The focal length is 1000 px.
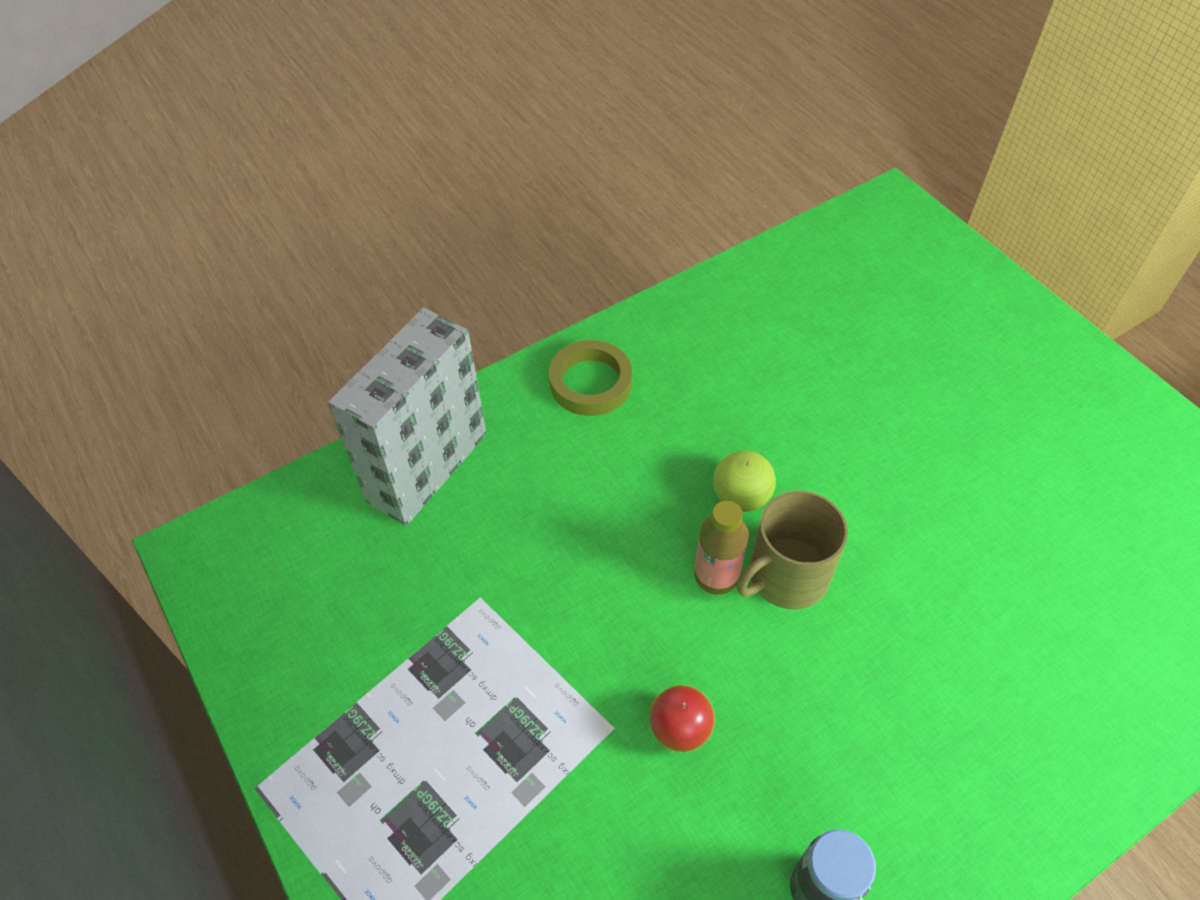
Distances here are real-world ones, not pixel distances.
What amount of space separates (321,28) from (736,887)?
9.487 ft

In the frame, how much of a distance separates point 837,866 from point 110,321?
7.055 ft

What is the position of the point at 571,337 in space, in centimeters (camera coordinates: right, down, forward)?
(-3.8, -15.0, 132.8)

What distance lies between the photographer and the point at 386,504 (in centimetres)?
114.7

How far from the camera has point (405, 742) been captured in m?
1.02

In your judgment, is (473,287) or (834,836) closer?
(834,836)

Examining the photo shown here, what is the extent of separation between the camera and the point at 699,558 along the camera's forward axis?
3.525ft

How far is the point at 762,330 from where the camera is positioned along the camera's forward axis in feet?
4.37

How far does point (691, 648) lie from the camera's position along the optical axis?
42.23 inches

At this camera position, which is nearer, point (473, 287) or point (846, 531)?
point (846, 531)

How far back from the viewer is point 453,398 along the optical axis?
1.12 m

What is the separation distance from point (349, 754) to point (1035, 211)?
1908 millimetres

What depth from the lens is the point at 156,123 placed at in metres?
2.80

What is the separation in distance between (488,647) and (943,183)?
206.8 centimetres

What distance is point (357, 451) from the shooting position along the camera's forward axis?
3.534 feet

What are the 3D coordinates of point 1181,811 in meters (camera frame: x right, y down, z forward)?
(0.992, 0.617, 1.700)

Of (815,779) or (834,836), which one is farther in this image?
(815,779)
